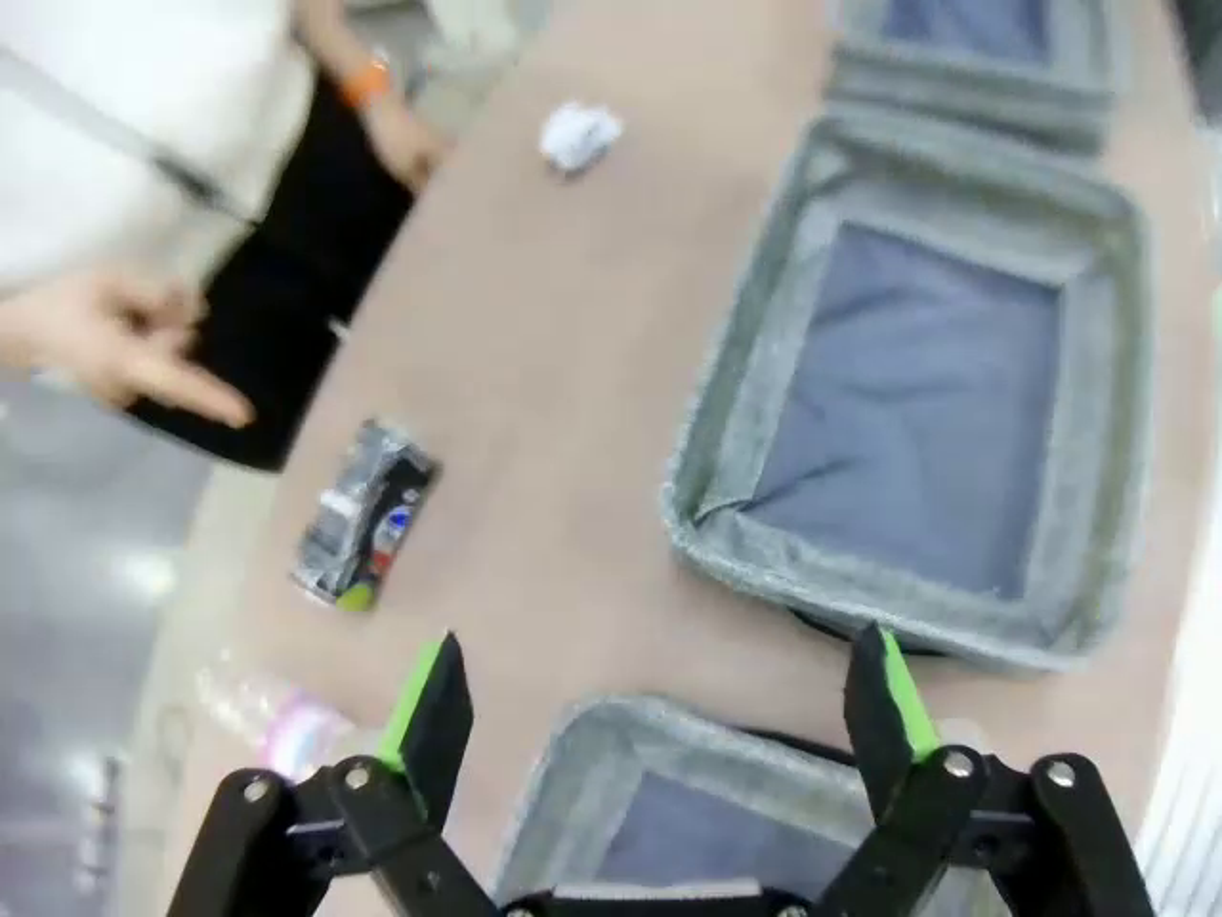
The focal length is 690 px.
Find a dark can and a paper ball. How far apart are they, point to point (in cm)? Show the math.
Dark can: pixel (365, 516), depth ~ 38.5 cm
Paper ball: pixel (577, 136), depth ~ 46.3 cm
Gap across the image ~ 29.3 cm
Depth gap = 46.3 - 38.5 = 7.8 cm
Distance = sqrt(gap across the image**2 + depth gap**2) = sqrt(29.3**2 + 7.8**2) = 30.3 cm
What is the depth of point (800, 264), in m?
0.406
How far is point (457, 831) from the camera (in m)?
0.360
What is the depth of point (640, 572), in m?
0.381
